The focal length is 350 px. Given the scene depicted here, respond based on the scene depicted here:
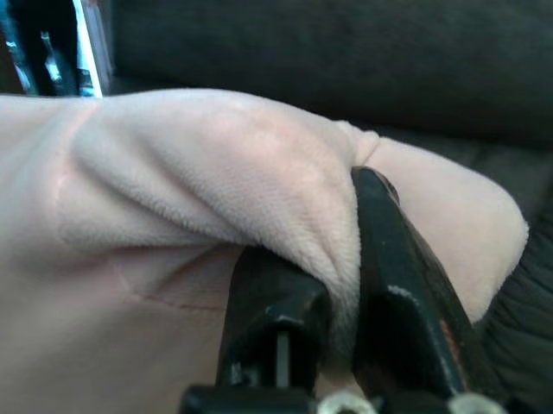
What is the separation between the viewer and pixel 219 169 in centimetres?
6.0

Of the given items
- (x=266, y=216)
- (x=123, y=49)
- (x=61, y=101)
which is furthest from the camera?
(x=123, y=49)

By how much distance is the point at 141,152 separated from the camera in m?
0.068

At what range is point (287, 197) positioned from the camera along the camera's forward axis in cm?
5.7

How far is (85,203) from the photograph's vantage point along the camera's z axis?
0.072 metres

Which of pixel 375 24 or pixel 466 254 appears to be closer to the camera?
pixel 466 254

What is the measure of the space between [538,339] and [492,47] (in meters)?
0.384

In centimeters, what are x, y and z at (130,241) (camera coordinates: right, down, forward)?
(-3.0, 0.9, 7.0)

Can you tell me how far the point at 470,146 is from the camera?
443mm

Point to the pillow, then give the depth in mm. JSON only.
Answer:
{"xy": [217, 172], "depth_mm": 60}

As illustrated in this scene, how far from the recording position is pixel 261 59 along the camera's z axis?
462mm

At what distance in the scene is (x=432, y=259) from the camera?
60 millimetres

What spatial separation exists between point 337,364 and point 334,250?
0.072 feet

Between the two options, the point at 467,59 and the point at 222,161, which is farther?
the point at 467,59

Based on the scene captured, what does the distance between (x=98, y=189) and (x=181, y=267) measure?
0.94 inches

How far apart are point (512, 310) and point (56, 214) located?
56.8 centimetres

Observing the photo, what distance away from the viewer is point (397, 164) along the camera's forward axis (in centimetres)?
10.3

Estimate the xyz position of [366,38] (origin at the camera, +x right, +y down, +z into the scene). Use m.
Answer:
(0.107, -0.189, 0.409)
